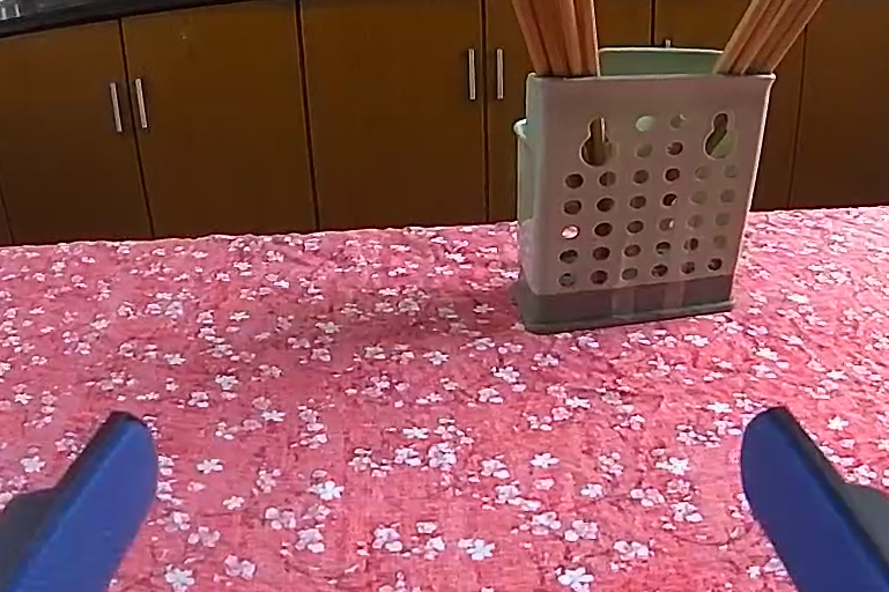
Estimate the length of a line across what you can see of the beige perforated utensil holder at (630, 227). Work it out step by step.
True size ≈ 15.5 cm
Edge pixels: (645, 49), (645, 319)
Size in the image = 319 - 49 = 270 px
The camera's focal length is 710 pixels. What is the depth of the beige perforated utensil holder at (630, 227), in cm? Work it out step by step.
Distance = focal length × true size / size in the image = 710 × 15.5 / 270 = 40.8 cm
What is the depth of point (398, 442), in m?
0.310
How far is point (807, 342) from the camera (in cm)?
36.7
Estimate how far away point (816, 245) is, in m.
0.480
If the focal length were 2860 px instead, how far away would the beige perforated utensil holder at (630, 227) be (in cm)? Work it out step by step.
Distance = focal length × true size / size in the image = 2860 × 15.5 / 270 = 164.2 cm
